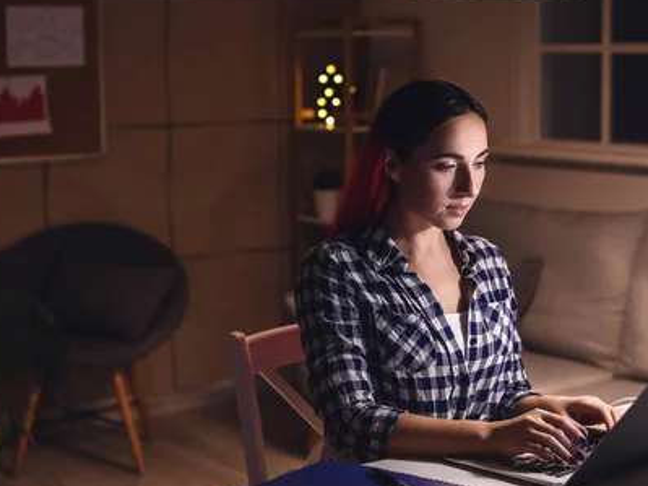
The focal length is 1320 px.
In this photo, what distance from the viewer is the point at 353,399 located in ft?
7.25

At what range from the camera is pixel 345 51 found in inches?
221

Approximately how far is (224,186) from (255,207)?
19cm

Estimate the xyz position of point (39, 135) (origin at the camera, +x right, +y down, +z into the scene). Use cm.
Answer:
(-113, -43, 533)

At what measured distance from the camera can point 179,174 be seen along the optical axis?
5779 mm

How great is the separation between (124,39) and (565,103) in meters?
1.89

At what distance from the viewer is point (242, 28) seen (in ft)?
19.3

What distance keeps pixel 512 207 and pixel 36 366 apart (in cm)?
190

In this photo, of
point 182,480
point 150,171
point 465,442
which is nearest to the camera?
point 465,442

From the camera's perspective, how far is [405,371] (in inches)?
91.3

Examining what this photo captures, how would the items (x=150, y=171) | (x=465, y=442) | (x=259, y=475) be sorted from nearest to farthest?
(x=465, y=442) → (x=259, y=475) → (x=150, y=171)

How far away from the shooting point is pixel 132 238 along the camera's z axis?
5537 millimetres

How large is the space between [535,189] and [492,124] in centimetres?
39

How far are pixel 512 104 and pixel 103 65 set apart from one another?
1701 mm

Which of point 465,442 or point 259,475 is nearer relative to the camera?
point 465,442

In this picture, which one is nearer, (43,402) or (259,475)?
(259,475)

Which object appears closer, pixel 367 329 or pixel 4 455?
pixel 367 329

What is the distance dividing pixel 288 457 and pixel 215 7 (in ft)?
6.72

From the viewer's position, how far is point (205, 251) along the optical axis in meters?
5.90

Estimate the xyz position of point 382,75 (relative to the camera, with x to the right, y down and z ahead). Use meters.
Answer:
(0.26, -0.74, 5.85)

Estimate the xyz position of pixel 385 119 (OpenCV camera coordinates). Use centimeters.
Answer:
(11, -23, 241)

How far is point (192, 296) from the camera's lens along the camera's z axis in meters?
5.88

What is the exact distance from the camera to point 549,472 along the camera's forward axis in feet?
6.55
